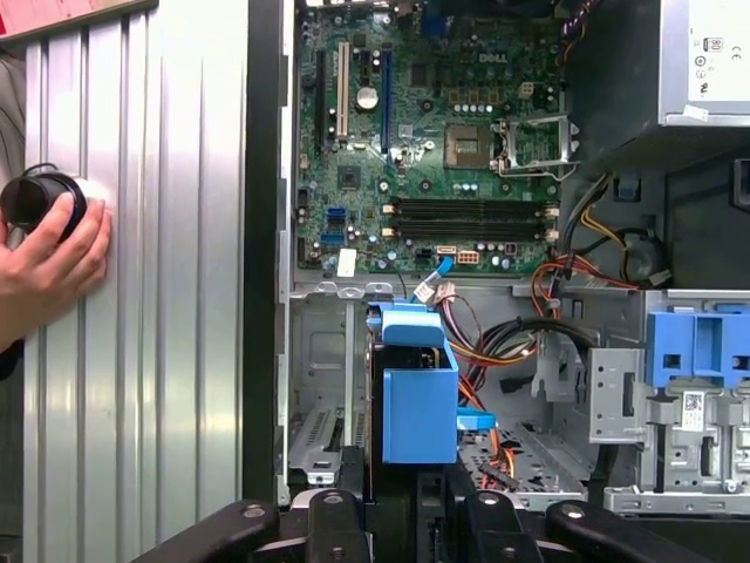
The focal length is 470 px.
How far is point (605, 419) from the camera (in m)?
0.291
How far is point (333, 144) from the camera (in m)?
0.433
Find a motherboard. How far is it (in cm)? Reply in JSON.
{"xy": [430, 120], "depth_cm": 43.3}
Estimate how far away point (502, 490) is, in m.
0.285
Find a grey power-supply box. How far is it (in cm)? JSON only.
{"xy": [660, 67], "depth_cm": 29.2}
